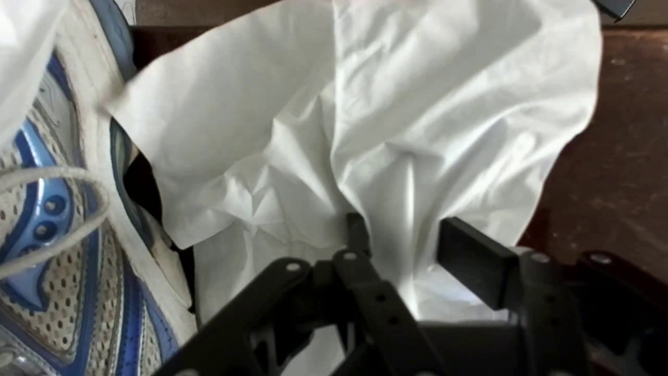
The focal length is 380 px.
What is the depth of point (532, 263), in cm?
11.6
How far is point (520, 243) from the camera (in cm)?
15.8
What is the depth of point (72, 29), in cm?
15.3
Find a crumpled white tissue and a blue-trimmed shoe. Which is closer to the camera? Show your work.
Crumpled white tissue: pixel (449, 104), depth ≈ 13.6 cm
Blue-trimmed shoe: pixel (99, 281), depth ≈ 15.7 cm
Compare the depths: 13.6 < 15.7
Answer: crumpled white tissue
